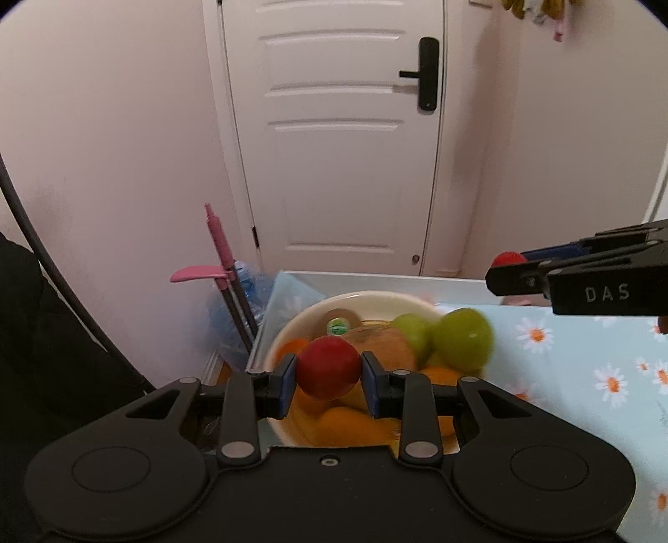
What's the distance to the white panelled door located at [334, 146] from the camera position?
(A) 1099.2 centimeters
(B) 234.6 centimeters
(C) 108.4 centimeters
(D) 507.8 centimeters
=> C
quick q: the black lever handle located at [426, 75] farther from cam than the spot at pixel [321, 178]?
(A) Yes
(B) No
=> B
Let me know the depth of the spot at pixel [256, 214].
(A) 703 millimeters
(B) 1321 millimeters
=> B
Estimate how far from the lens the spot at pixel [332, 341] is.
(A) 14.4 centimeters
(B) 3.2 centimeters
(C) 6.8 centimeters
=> A
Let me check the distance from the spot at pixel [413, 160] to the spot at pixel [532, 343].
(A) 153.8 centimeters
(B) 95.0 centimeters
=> B
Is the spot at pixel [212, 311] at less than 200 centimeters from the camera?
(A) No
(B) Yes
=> B
